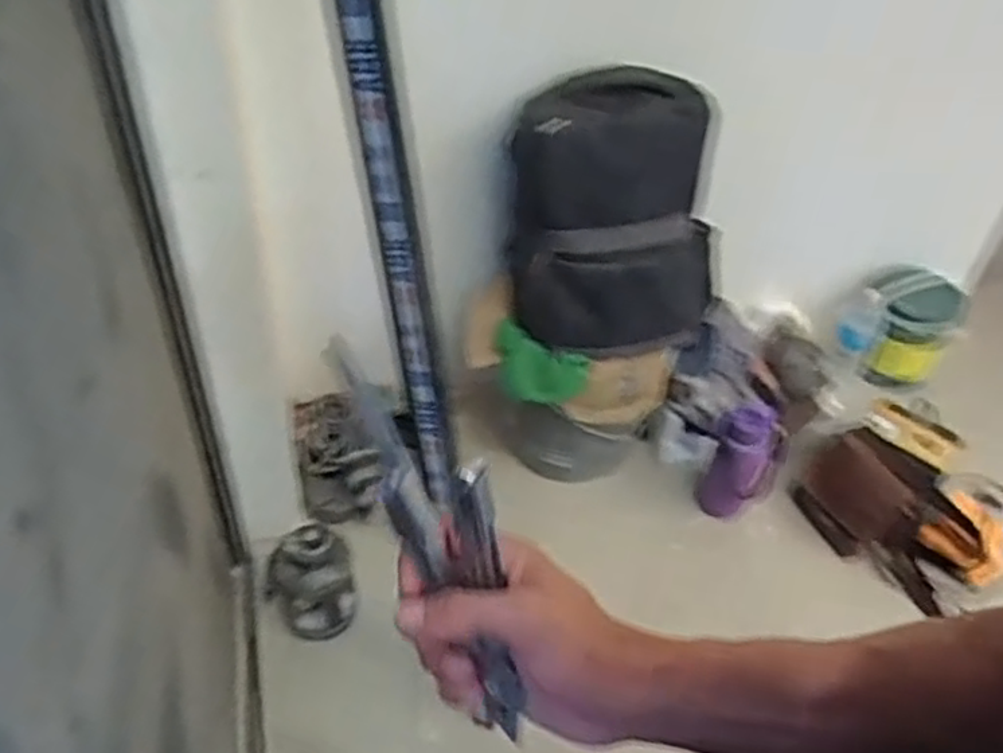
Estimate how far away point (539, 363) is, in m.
1.39
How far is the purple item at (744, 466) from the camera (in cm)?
158.7
